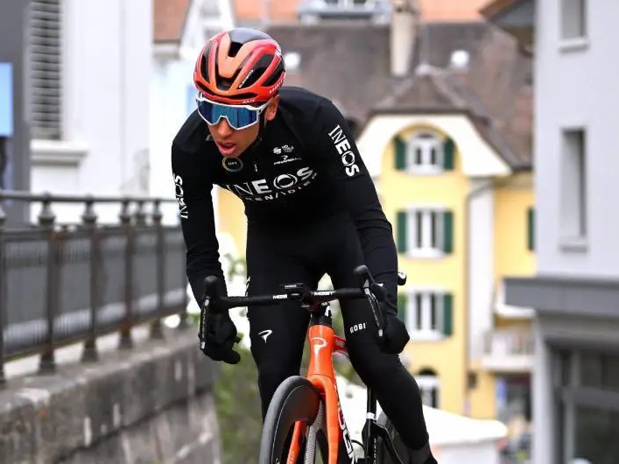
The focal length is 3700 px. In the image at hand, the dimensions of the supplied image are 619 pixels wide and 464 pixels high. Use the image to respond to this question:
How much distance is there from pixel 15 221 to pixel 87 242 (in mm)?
579

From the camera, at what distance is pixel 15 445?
19.4 metres

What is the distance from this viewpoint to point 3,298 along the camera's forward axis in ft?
70.5

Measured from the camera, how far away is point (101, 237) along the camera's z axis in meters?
26.7

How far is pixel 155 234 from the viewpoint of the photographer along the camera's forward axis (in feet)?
103

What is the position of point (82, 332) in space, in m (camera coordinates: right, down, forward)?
(-1.56, 0.69, 25.54)

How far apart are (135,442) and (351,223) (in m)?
12.3

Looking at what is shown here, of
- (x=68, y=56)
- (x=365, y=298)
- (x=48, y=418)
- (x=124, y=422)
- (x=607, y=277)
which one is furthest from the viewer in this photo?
(x=607, y=277)

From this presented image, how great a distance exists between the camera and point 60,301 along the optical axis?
2421 cm

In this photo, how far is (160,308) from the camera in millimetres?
31840

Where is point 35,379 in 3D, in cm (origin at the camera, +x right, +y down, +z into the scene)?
(-163, 88, 2209)

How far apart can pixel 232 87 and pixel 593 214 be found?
6741cm

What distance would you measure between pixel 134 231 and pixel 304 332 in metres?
15.9

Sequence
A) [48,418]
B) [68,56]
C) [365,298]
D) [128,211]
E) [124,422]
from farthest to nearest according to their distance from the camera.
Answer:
[68,56] > [128,211] > [124,422] > [48,418] > [365,298]

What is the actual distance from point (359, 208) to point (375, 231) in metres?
0.11

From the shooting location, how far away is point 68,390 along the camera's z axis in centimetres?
2188

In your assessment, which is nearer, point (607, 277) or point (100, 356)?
point (100, 356)

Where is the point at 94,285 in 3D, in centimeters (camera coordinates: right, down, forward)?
(-152, 38, 2631)

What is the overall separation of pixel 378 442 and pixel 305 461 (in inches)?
54.3

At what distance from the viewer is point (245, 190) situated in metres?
13.1

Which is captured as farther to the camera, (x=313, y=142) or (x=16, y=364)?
(x=16, y=364)

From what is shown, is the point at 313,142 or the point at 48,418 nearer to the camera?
the point at 313,142

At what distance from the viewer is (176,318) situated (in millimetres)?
33735
